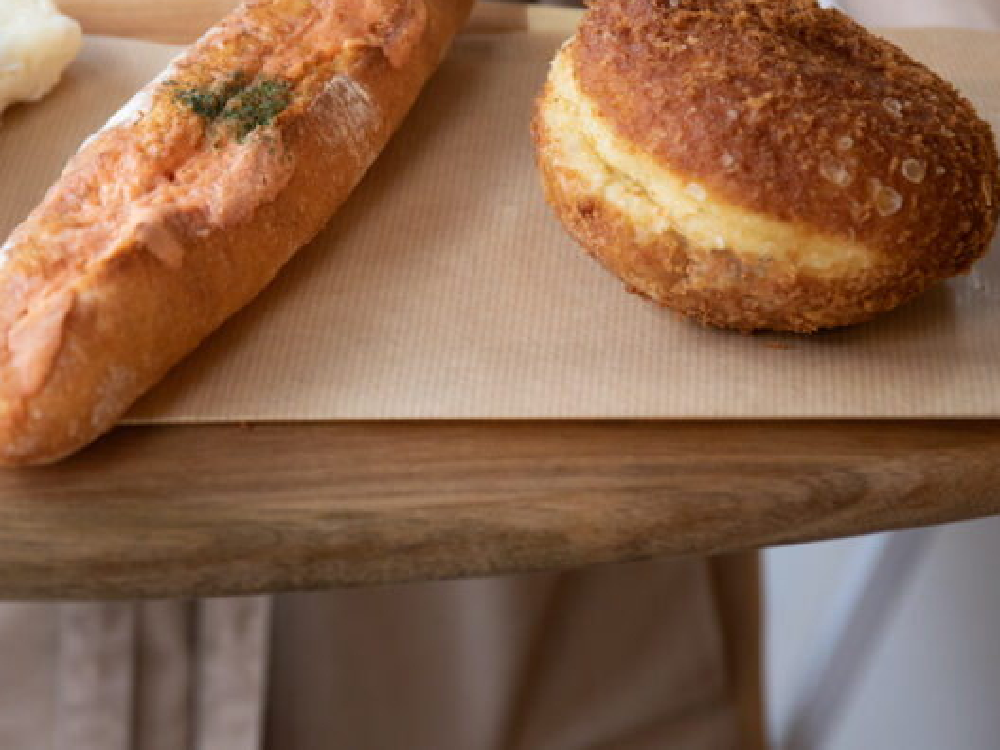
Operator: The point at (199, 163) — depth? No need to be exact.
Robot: Approx. 48 centimetres.
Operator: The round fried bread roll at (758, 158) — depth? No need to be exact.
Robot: Approx. 45 centimetres.
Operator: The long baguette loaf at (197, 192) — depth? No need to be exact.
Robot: Approx. 47 centimetres.
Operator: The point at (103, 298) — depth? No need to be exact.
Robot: Approx. 43 centimetres.
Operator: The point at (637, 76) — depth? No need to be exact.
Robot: Approx. 48 centimetres.
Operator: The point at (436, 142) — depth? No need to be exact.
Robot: Approx. 52 centimetres.
